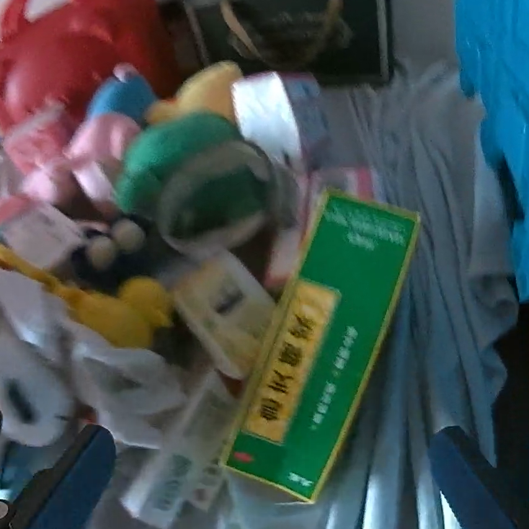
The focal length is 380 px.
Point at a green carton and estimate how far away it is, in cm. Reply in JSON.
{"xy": [320, 351], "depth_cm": 18.2}
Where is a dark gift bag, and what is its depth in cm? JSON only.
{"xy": [324, 23], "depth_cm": 38.1}
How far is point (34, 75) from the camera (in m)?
0.36
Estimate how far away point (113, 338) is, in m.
0.20
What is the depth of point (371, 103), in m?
0.41
